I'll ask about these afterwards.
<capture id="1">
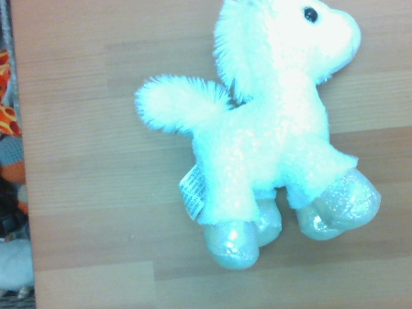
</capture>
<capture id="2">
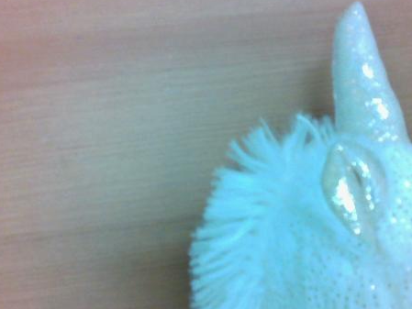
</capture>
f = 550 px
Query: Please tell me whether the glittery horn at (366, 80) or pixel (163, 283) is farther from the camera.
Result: Pixel (163, 283)
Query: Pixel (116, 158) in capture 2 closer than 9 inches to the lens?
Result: Yes
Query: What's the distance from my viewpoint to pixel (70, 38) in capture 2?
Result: 6.4 inches
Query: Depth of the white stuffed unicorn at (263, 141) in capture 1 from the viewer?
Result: 14.6 inches
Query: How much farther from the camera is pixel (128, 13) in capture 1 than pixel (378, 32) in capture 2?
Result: 11.4 inches
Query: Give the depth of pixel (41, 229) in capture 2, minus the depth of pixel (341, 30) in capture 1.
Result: -8.9 inches
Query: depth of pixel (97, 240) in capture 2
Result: 6.4 inches
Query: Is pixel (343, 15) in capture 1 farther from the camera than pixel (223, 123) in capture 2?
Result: Yes
